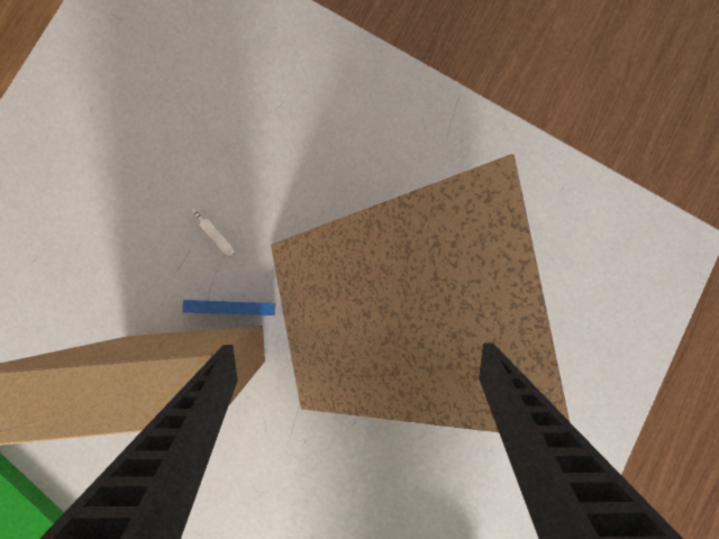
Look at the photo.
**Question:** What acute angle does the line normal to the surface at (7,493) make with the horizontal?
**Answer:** 90 deg

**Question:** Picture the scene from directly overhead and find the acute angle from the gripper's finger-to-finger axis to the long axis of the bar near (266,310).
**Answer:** 3 deg

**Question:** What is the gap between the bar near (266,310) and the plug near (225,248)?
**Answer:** 37 mm

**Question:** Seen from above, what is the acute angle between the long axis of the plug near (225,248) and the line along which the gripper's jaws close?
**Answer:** 49 deg

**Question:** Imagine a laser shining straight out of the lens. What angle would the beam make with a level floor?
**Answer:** 84 deg

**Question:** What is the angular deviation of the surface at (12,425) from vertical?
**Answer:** 90 deg

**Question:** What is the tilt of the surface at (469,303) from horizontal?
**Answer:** 52 deg

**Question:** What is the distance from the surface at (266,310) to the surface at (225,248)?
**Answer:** 63 mm

